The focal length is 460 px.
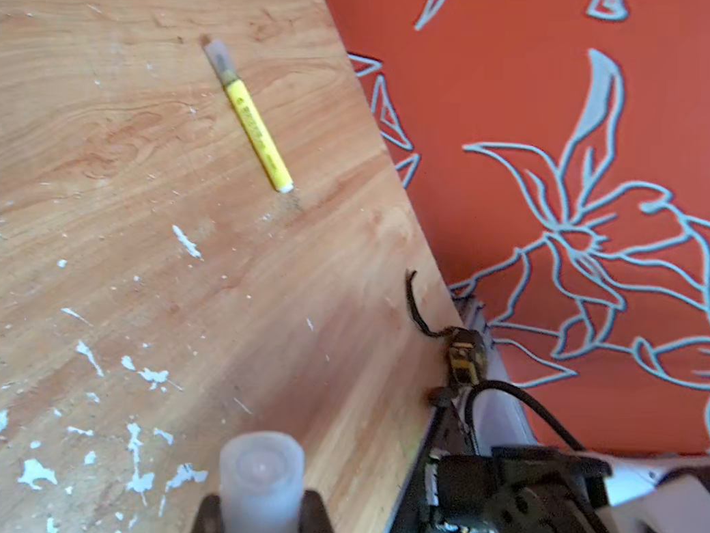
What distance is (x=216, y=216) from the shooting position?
33.9 cm

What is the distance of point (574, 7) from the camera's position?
1.886 ft

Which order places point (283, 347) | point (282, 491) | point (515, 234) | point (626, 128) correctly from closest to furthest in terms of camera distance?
point (282, 491) → point (283, 347) → point (626, 128) → point (515, 234)

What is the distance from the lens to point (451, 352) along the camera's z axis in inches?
24.18

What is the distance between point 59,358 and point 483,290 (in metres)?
0.642

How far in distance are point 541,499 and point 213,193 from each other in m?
0.267

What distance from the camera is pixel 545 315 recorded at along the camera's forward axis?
743 millimetres

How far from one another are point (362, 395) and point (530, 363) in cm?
42.3

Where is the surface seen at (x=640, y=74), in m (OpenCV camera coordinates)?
(0.301, -0.197, 0.583)

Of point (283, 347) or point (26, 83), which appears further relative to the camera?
point (283, 347)

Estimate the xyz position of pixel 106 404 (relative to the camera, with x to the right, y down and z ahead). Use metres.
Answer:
(-0.139, 0.073, 0.235)

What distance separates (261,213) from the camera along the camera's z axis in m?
0.384

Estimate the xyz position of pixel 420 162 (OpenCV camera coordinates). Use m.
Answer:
(0.088, -0.144, 0.711)

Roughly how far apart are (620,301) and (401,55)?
16.48 inches

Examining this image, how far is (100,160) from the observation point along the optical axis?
0.262 meters

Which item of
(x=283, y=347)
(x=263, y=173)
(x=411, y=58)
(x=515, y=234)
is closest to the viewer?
(x=283, y=347)

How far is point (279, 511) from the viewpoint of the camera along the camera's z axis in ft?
0.263

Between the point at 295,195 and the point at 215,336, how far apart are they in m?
0.166

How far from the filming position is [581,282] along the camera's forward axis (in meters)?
0.704

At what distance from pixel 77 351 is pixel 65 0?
0.214 meters

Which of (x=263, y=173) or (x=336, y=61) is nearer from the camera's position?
(x=263, y=173)

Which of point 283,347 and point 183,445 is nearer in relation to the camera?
point 183,445

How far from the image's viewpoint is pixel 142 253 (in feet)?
0.904
